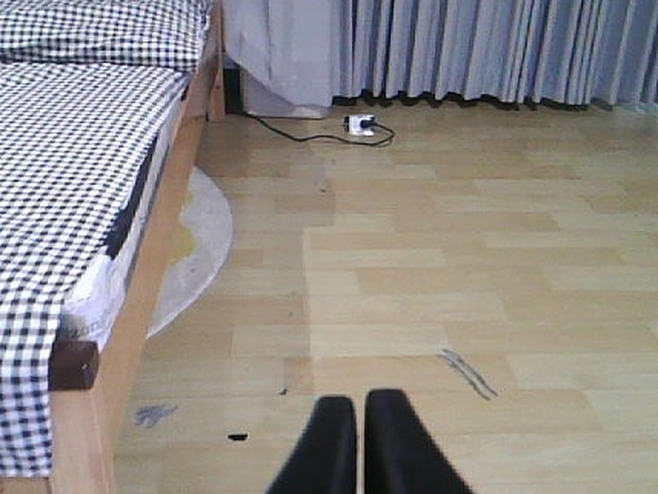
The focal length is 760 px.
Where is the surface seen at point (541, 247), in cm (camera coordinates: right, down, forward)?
(60.2, 0.1, 213.0)

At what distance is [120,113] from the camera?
4.962 ft

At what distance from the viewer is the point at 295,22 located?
2.803 meters

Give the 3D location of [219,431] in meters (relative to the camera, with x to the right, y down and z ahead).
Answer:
(-0.205, 0.348, 1.440)

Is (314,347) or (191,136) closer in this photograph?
(314,347)

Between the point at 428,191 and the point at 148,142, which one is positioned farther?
the point at 428,191

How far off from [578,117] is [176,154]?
6.538ft

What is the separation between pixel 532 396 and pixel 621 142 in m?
1.638

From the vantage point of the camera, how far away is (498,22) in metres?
3.006

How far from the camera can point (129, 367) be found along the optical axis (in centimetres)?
114.7

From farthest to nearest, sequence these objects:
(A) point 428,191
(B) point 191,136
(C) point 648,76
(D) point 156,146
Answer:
(C) point 648,76
(A) point 428,191
(B) point 191,136
(D) point 156,146

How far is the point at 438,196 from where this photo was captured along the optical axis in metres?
2.400

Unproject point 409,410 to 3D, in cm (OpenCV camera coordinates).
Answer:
(1.2, 2.3, 10.9)

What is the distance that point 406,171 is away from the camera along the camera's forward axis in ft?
8.376

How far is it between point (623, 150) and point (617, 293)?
41.80 inches

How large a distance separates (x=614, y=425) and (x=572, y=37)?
6.456 ft

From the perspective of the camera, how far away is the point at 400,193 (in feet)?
7.880

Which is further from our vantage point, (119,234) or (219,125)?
(219,125)

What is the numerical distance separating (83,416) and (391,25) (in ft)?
7.698

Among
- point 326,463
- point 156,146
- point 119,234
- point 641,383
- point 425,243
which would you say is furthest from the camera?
point 425,243

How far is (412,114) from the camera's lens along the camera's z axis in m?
3.063

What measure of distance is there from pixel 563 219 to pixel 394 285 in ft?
2.227

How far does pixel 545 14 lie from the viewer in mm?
2980
